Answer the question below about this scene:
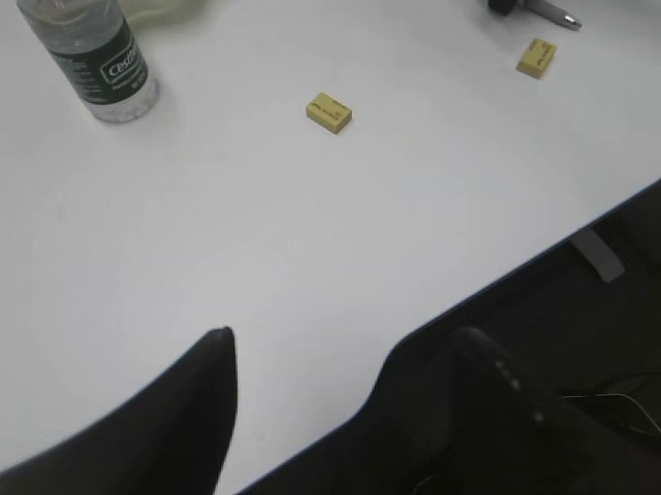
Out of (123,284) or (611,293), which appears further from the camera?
(611,293)

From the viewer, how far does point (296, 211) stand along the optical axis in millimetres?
372

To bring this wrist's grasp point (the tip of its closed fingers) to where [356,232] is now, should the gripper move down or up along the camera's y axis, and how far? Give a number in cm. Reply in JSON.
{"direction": "up", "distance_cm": 3.3}

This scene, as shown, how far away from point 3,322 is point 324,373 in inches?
8.39

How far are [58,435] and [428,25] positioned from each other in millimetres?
424

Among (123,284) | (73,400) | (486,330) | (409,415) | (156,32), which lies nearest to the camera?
(73,400)

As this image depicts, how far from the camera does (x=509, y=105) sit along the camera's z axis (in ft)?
1.36

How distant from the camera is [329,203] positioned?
37.4 cm

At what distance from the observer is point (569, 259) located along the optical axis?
3.653 ft

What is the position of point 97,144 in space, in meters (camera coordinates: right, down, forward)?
(-0.183, -0.067, 0.402)

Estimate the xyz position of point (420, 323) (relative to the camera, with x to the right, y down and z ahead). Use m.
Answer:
(0.059, 0.061, 0.332)

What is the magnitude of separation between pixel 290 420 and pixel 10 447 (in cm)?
16.4

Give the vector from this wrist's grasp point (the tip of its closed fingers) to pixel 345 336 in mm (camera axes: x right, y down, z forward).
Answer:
(7, 34, 208)

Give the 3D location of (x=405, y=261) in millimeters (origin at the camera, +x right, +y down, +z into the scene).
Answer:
(52, 22, 352)

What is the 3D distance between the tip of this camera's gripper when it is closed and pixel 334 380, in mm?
205

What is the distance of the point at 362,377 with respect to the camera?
1.038 ft

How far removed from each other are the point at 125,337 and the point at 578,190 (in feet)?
1.09

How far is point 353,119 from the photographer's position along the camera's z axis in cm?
41.0

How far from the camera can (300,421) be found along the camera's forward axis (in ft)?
1.00

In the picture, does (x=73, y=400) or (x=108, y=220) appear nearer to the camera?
(x=73, y=400)

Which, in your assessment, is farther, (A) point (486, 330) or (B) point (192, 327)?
(A) point (486, 330)

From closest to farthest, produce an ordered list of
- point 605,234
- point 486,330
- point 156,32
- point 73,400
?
point 73,400
point 156,32
point 486,330
point 605,234

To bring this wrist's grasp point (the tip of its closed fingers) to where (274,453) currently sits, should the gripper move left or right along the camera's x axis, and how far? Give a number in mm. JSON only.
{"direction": "left", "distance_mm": 36}

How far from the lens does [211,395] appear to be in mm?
100

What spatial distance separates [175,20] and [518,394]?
47.0 centimetres

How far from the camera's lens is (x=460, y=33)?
453 mm

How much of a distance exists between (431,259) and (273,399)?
140mm
